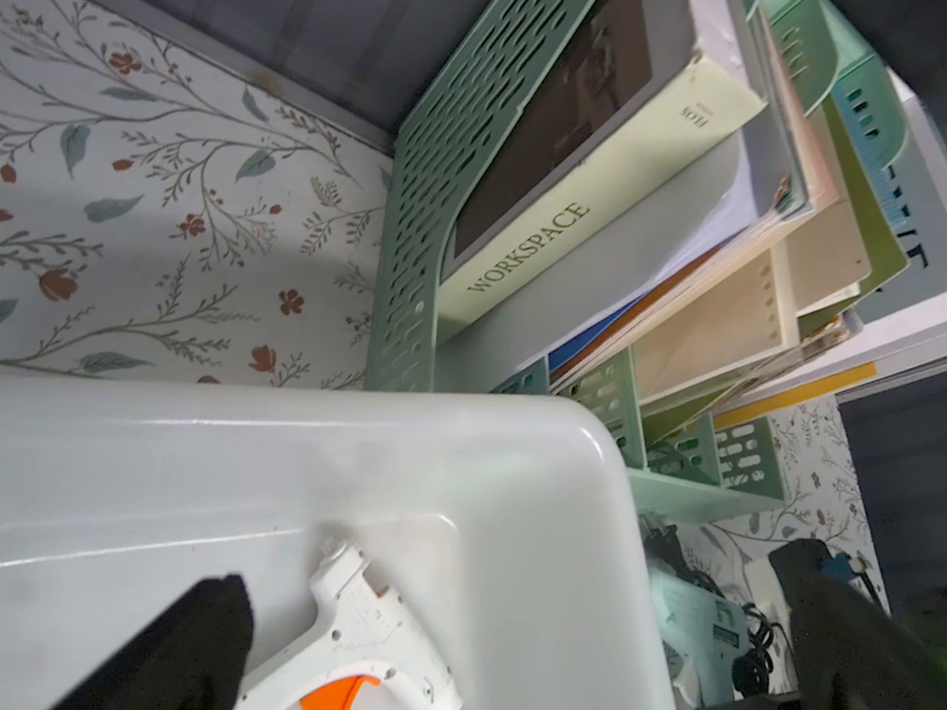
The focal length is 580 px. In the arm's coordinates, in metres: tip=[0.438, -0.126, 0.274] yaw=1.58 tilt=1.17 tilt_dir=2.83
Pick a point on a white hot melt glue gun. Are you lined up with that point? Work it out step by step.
White hot melt glue gun: pixel (367, 640)
Going straight down, the gripper lands at: (188, 663)
Offset right in the image ≈ 0.076 m
Offset up in the image ≈ 0.010 m
Image right, in the arm's axes = (cos(yaw), sin(yaw)) = (cos(1.58), sin(1.58)) = (-0.009, 1.000)
Image up, in the arm's axes = (-sin(yaw), cos(yaw)) = (-1.000, -0.009)
Move = offset right × image right + offset up × image up = 0.076 × (-0.009, 1.000) + 0.010 × (-1.000, -0.009) = (-0.011, 0.076) m
New position = tip + move = (0.438, -0.126) + (-0.011, 0.076) = (0.427, -0.050) m
Distance to move = √((-0.011)² + 0.076²) = 0.077 m
Lined up (within 0.02 m)? 0.077 ≥ 0.02, so no
